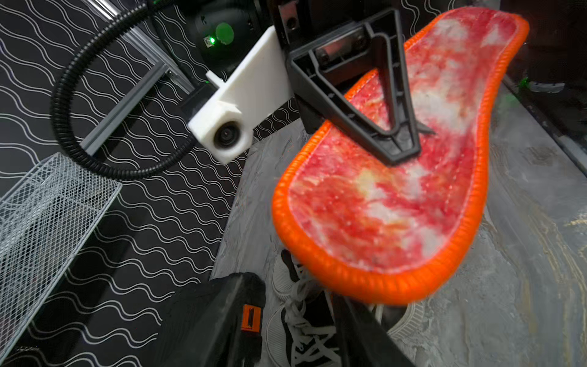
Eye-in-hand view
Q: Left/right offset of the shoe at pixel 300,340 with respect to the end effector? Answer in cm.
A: The left/right gap between the gripper fingers and the shoe at pixel 300,340 measures 1.7 centimetres to the right.
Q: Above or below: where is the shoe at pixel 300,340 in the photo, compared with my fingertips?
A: The shoe at pixel 300,340 appears below the fingertips in the photo.
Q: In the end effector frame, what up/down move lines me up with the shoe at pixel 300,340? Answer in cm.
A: To bring the jaws onto the shoe at pixel 300,340 vertically in the wrist view, the gripper should travel 23.6 centimetres down.
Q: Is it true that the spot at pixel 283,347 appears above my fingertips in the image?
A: No.
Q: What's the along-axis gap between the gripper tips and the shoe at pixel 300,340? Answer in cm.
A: The approach depth from the fingertips to the shoe at pixel 300,340 is about 9.4 centimetres.
